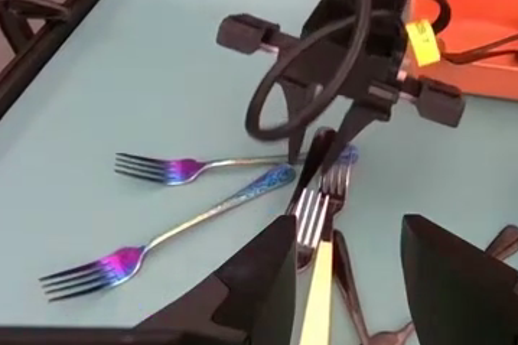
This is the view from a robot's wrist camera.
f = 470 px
For alignment with the small yellow label, the direction of travel is right.
In the wrist view, the vertical jog that puts the tool tip in line with the silver fork at pixel 103,274 is 0.14 m down.
The arm's lateral step to align the jaws with the silver fork at pixel 103,274 is 0.16 m left.
From the hand camera's perspective, the small yellow label is offset from the gripper centerline by 0.02 m up.
Moving straight along its axis, the tool tip reaches the level of the silver fork at pixel 103,274 after 0.19 m.
